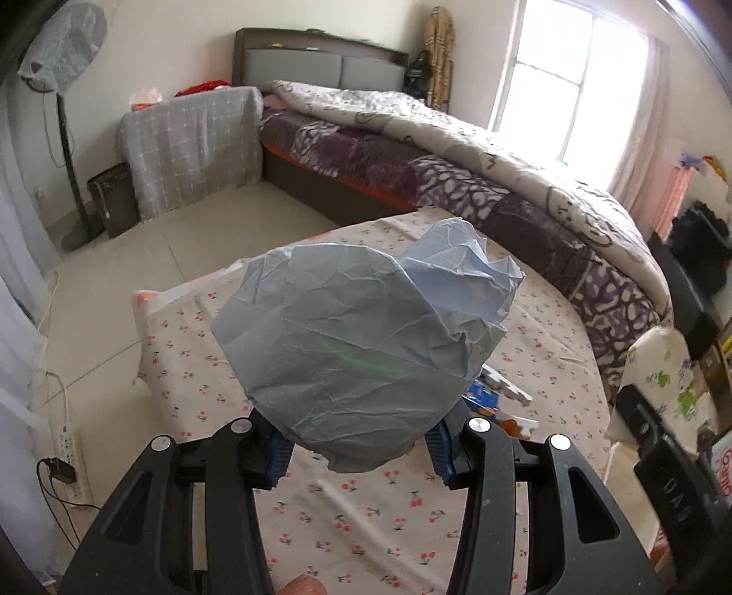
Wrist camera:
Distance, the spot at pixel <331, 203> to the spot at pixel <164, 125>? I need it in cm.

82.8 centimeters or so.

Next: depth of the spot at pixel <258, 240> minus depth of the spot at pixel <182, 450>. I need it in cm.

89.5 centimeters, approximately.

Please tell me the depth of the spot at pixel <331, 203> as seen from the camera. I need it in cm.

102.0 centimeters, roughly.

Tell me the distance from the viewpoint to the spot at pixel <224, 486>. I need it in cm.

Around 5.1 centimeters.

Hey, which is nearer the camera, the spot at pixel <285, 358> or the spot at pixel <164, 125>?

Going with the spot at pixel <285, 358>.

